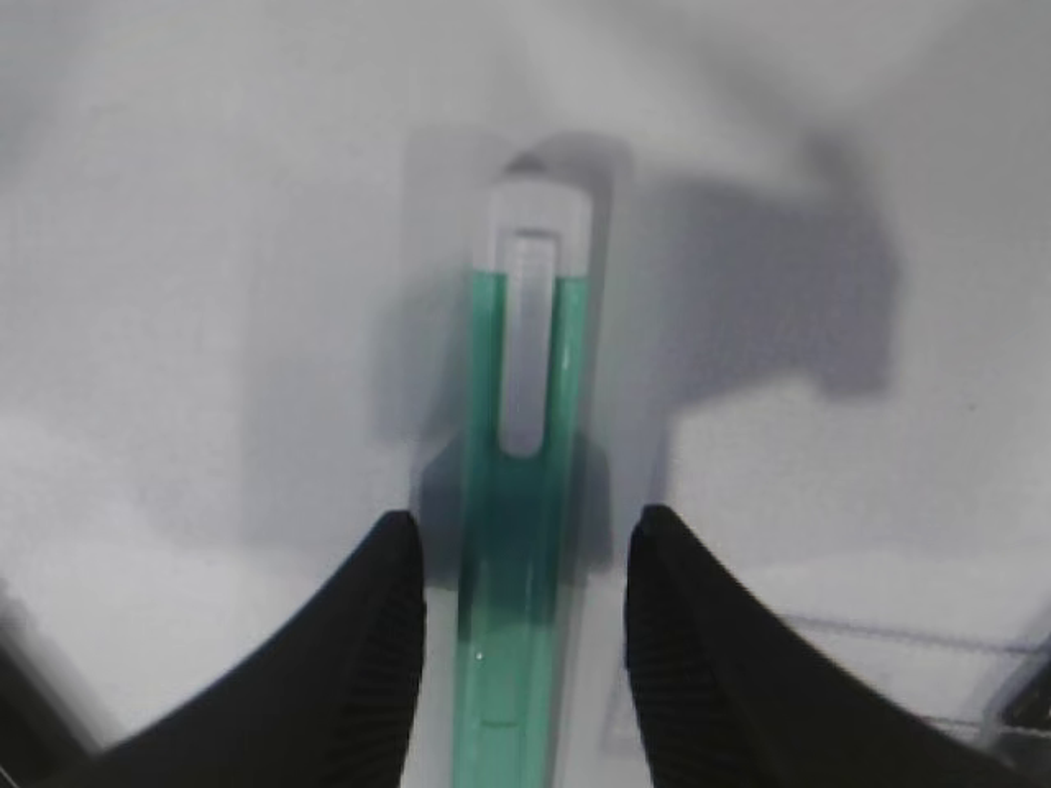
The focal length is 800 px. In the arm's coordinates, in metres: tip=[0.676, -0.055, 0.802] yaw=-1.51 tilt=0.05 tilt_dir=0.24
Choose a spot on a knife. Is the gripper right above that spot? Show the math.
Knife: at (518, 544)
Going straight down, the gripper lands at: (521, 532)
Gap right in the picture ≈ -0.001 m
Gap up in the picture ≈ 0.003 m
Picture right, in the arm's axes = (cos(yaw), sin(yaw)) = (cos(-1.51), sin(-1.51)) = (0.061, -0.998)
Picture up, in the arm's axes = (-sin(yaw), cos(yaw)) = (0.998, 0.061)
Move = gap right × picture right + gap up × picture up = -0.001 × (0.061, -0.998) + 0.003 × (0.998, 0.061) = (0.003, 0.001) m
Goal = tip + move = (0.676, -0.055) + (0.003, 0.001) = (0.679, -0.054) m
Distance to move = √(0.003² + 0.001²) = 0.003 m
Lined up (within 0.02 m)? 0.003 < 0.02, so yes
